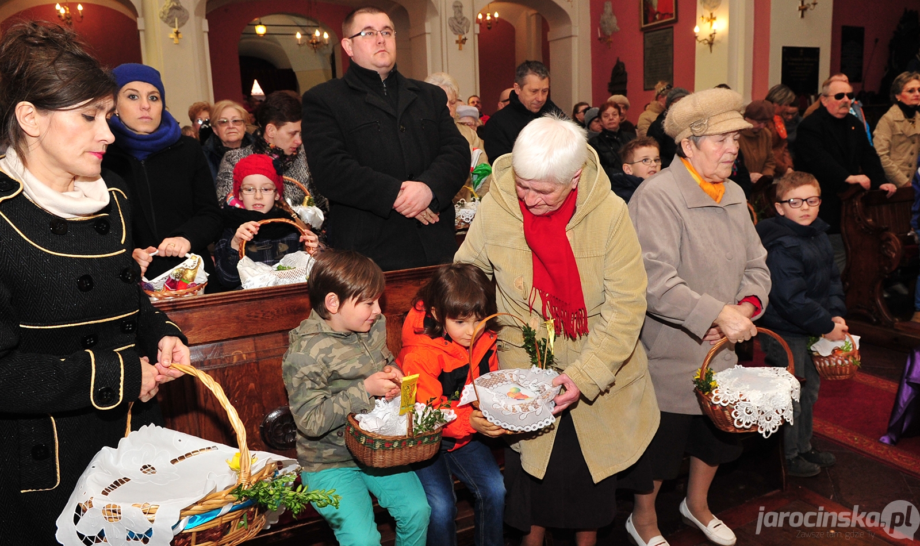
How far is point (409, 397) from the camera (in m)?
1.946
